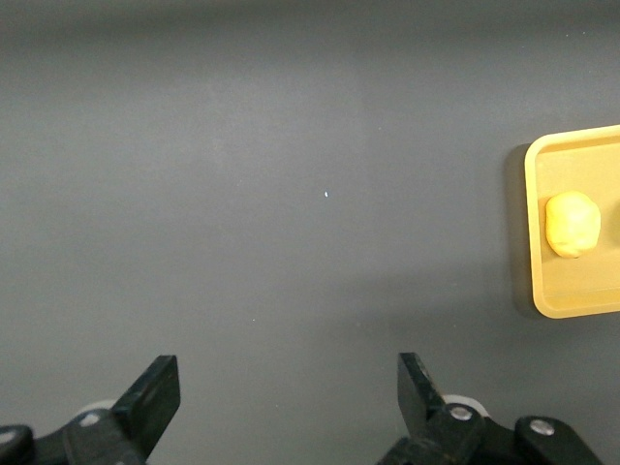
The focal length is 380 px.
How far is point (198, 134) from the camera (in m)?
0.546
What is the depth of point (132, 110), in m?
0.543
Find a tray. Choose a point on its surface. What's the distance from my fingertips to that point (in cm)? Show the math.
Where the fingertips would meet: pixel (289, 378), depth: about 16.4 cm
Tray: pixel (577, 160), depth: about 53.8 cm
Ahead = object depth - fingertip depth = 53.8 - 16.4 = 37.4 cm
Right of the fingertips: about 39.3 cm
Down from the fingertips: about -17.3 cm
Straight-line distance = sqrt(ahead^2 + right^2 + down^2) = sqrt(37.4^2 + 39.3^2 + (-17.3)^2) = 56.9 cm
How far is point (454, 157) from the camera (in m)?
0.545
